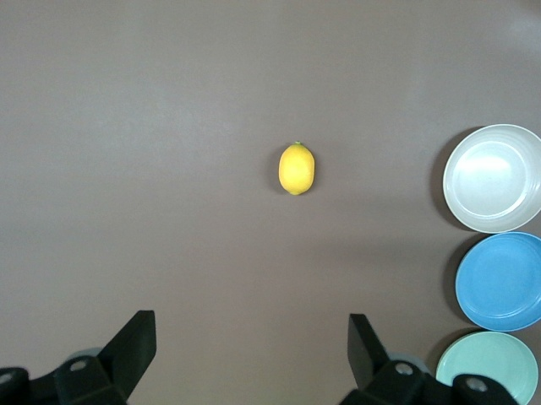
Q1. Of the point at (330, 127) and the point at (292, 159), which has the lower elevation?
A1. point at (330, 127)

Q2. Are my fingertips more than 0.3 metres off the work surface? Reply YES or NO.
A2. YES

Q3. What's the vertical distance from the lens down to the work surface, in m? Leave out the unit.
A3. 0.615

